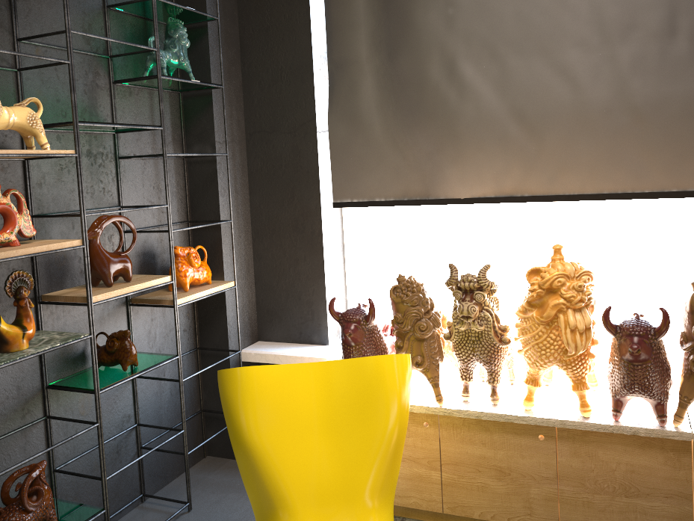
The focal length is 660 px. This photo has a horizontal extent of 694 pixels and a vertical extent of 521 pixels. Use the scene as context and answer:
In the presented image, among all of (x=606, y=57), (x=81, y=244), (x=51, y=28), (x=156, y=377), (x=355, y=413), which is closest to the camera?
(x=355, y=413)

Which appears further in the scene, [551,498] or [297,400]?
[551,498]

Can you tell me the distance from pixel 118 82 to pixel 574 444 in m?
2.41

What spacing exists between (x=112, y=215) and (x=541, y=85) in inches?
77.4

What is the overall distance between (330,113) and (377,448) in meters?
1.84

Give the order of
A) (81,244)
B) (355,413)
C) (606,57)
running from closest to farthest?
(355,413), (81,244), (606,57)

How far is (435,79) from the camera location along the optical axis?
3.12 m

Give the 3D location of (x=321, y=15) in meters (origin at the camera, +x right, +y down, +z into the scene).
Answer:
(-0.14, -1.32, 3.47)

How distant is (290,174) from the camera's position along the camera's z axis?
3527 millimetres

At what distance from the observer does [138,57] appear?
3.05 m

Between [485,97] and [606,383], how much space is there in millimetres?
1372

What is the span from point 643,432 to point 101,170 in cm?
239

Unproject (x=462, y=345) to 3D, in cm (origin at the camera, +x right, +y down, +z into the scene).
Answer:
(46, 34, 268)

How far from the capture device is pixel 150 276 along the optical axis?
2894 mm

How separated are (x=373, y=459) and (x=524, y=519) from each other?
0.89 meters

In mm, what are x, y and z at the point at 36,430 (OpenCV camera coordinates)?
(-1199, 654, 2586)

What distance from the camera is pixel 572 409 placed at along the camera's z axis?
8.59 feet

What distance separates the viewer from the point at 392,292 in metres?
2.68

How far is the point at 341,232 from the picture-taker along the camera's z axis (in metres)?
3.73

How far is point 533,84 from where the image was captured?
298cm

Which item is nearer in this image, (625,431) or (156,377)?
(625,431)

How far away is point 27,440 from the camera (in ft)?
8.35

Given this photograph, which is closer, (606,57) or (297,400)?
(297,400)
